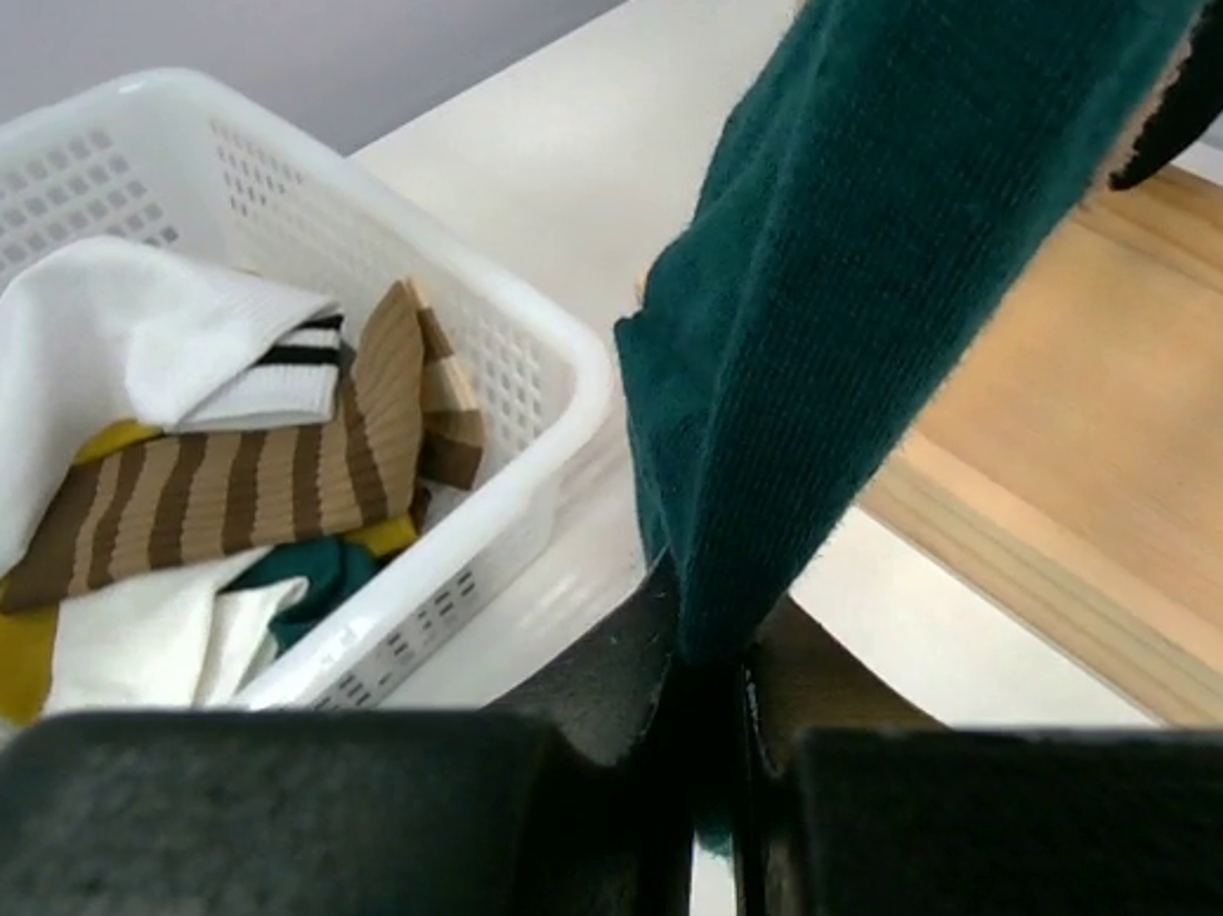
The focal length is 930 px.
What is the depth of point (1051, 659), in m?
0.358
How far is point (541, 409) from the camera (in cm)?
36.1
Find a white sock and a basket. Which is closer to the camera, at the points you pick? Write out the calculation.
White sock: at (109, 334), depth: about 38.0 cm
Basket: at (166, 159), depth: about 46.9 cm
Comparison: 38.0 < 46.9
Closer: white sock
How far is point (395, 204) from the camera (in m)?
0.384
